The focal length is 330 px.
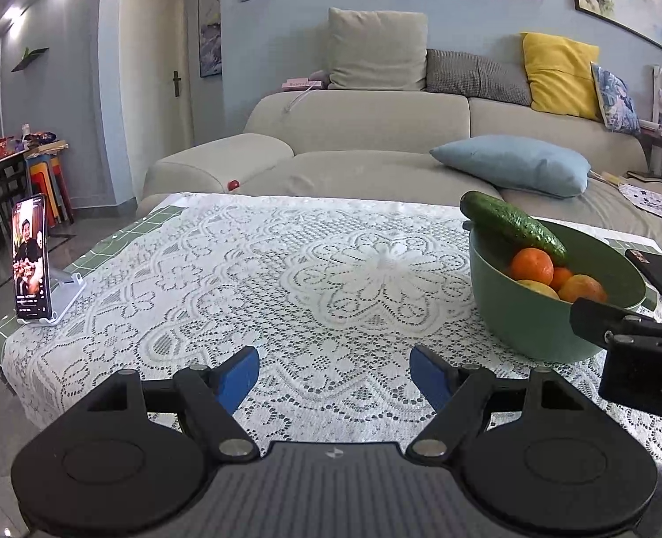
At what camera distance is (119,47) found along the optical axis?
1612 mm

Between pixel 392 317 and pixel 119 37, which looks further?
pixel 119 37

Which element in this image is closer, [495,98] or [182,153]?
[182,153]

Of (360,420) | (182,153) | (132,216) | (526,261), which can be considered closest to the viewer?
(360,420)

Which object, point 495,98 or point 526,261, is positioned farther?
point 495,98

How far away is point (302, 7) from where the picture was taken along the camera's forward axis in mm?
1251

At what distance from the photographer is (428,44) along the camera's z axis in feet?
4.011

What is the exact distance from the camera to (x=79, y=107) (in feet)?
5.507

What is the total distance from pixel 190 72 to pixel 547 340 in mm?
3251

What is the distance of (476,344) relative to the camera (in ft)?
0.912

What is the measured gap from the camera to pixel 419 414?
220 millimetres

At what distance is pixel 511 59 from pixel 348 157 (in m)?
1.010

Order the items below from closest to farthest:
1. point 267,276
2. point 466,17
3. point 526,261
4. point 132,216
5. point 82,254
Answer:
point 526,261 → point 267,276 → point 466,17 → point 82,254 → point 132,216

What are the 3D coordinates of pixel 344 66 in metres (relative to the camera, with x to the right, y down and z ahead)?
(0.057, -0.905, 1.273)

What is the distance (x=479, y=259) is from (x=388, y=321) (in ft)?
0.361

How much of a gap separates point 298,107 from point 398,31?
577 mm

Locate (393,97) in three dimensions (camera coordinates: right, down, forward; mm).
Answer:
(263, -730, 1249)

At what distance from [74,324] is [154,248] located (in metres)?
0.206

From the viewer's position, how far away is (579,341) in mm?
203

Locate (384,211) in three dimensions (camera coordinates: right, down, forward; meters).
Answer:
(0.101, -0.109, 0.611)

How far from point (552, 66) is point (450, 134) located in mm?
640

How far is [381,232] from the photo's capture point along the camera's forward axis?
1.698 feet

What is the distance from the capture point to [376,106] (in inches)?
49.67
